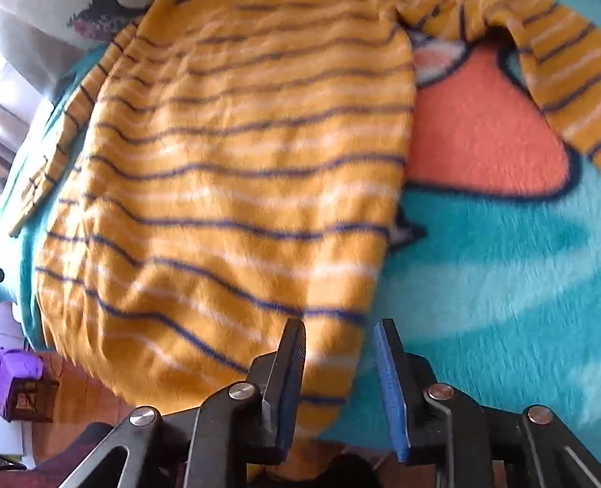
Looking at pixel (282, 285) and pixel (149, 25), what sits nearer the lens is pixel (282, 285).
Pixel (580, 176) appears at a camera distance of 5.1 inches.
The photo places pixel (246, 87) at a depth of 9.3 inches.
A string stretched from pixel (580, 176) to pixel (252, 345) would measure 8.0 inches.
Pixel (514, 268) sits 5.2 inches from the camera.
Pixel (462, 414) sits 2.4 inches from the camera.
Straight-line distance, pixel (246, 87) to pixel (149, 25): 11.5 inches.
